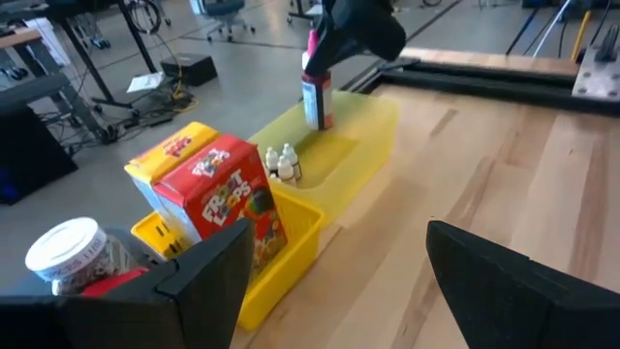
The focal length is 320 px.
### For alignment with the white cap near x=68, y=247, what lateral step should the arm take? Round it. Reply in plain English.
Best guess: 17 centimeters to the left.

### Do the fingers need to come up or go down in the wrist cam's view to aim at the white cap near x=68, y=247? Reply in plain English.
Nudge it down.

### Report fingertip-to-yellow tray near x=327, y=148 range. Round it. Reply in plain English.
34 centimeters from the fingertips.

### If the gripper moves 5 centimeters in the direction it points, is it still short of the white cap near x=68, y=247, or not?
Yes

